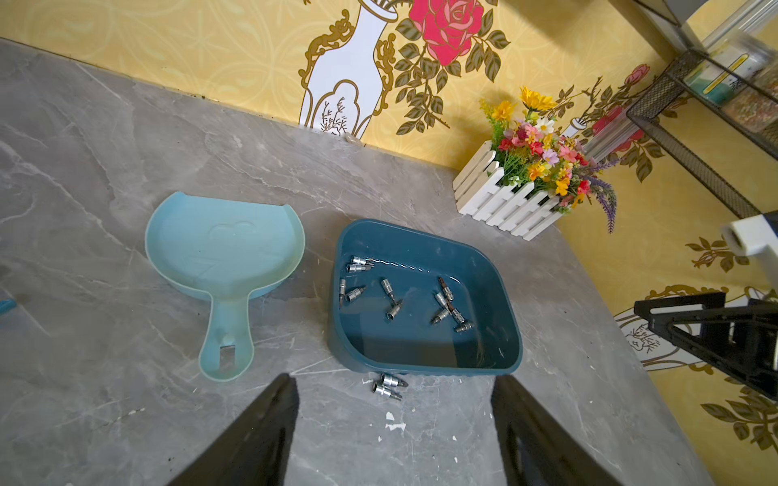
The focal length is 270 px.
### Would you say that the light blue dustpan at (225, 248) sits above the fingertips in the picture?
yes

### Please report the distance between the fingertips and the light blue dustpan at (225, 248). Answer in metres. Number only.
0.281

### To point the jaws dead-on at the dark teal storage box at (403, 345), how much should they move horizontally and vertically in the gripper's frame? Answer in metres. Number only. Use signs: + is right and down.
(0.016, 0.178)

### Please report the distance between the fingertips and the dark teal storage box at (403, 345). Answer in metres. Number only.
0.255

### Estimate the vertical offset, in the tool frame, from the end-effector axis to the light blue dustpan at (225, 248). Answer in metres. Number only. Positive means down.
0.061

